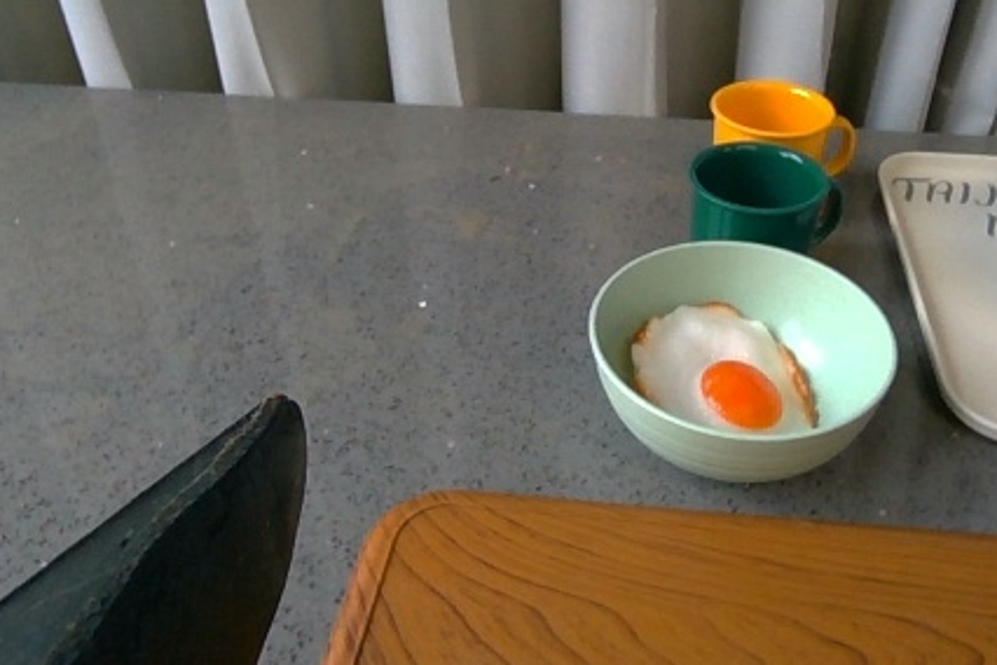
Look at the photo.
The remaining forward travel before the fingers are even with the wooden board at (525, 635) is 0.13 m.
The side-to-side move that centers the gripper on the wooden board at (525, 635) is 0.03 m left.
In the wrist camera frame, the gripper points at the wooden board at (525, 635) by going down.
